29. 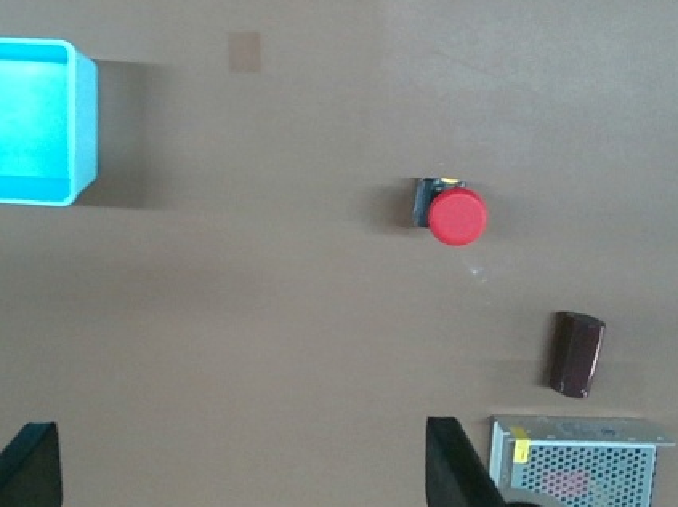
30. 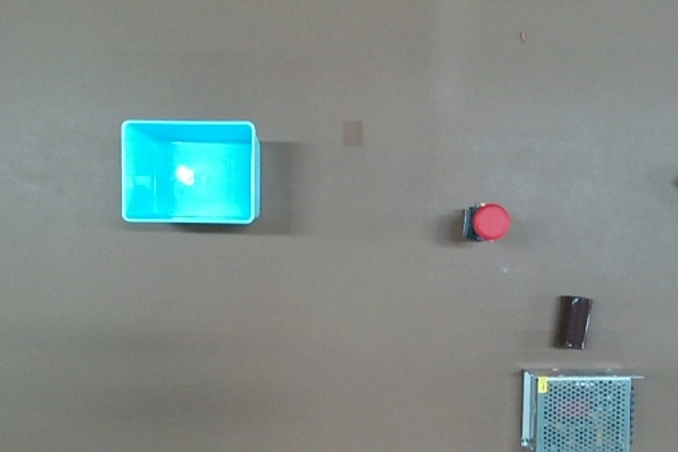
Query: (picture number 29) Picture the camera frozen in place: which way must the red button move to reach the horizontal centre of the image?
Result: Left.
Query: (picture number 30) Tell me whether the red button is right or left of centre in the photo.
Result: Right.
